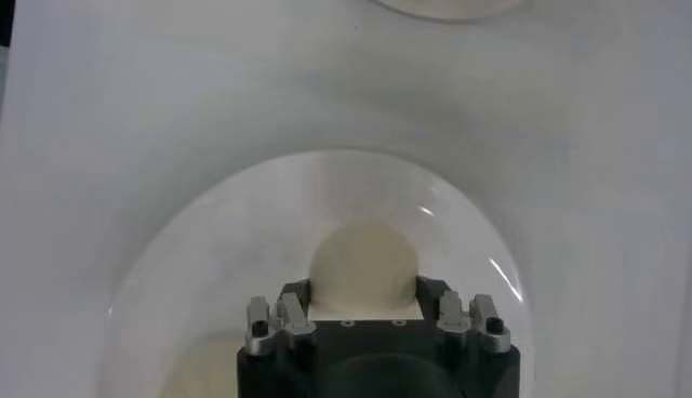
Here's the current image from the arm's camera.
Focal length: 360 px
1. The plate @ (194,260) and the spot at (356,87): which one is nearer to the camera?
The plate @ (194,260)
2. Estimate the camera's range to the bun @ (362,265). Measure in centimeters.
22.3 cm
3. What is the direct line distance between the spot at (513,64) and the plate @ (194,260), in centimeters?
29.8 cm
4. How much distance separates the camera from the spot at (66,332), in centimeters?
23.2 cm
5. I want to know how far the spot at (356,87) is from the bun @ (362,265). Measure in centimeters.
13.9 cm
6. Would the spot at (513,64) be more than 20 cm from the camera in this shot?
Yes
